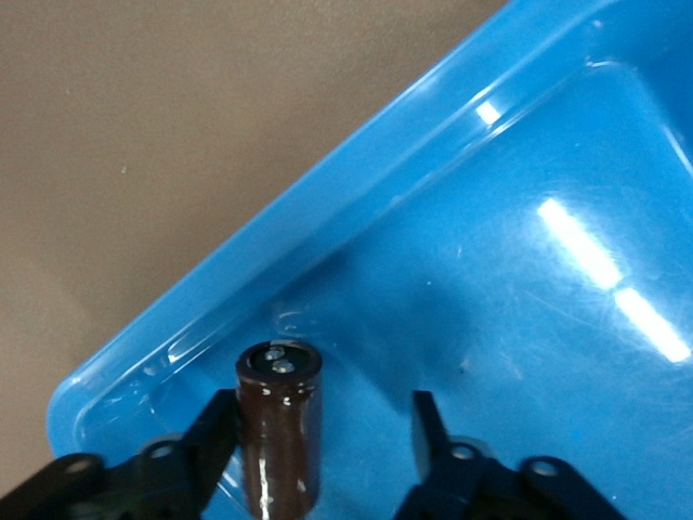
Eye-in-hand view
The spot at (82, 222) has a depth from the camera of 0.16 metres.
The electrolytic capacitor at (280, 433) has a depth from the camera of 0.12 metres.
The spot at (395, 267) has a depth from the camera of 0.14 metres.
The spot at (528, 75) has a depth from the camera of 0.10 metres.
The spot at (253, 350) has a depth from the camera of 0.13 metres.
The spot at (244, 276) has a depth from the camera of 0.12 metres.
